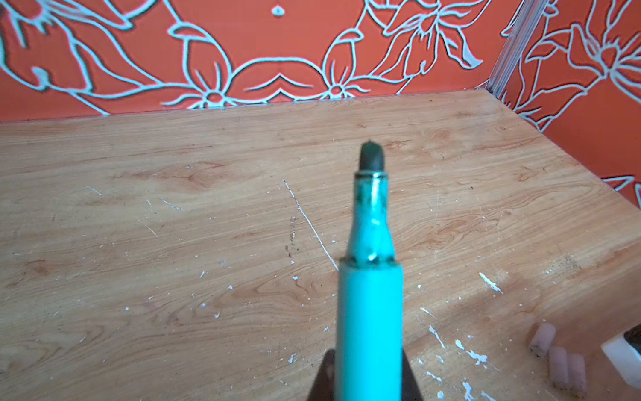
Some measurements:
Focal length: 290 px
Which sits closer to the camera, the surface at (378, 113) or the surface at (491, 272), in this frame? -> The surface at (491, 272) is nearer the lens.
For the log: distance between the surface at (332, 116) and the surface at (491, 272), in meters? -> Approximately 0.359m.
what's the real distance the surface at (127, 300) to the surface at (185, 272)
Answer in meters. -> Best guess: 0.049m.
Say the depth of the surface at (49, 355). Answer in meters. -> Depth: 0.262m.
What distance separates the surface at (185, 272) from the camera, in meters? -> About 0.315m from the camera.
